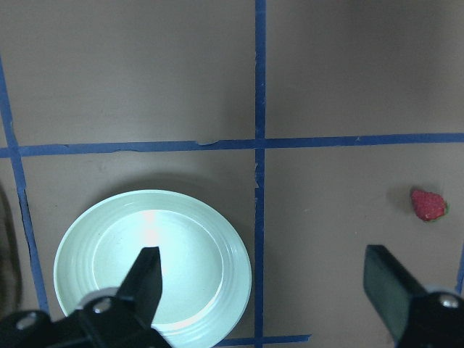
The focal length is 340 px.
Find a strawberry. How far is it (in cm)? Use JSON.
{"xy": [431, 206], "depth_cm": 34.1}
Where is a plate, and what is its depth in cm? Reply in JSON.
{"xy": [205, 261], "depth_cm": 36.1}
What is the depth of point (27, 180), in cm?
33.4
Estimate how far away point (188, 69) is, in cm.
31.6
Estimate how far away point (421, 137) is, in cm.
34.7
